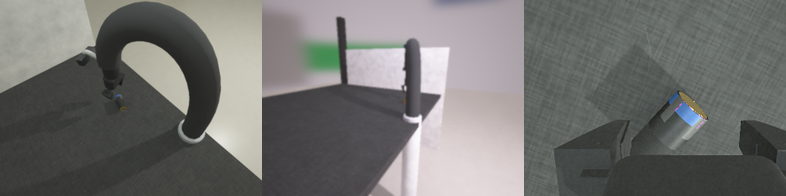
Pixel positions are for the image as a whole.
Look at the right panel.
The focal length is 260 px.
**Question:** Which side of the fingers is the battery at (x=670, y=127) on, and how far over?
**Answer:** 0.9 cm to the left.

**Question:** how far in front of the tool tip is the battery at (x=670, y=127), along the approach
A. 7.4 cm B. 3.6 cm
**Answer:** B

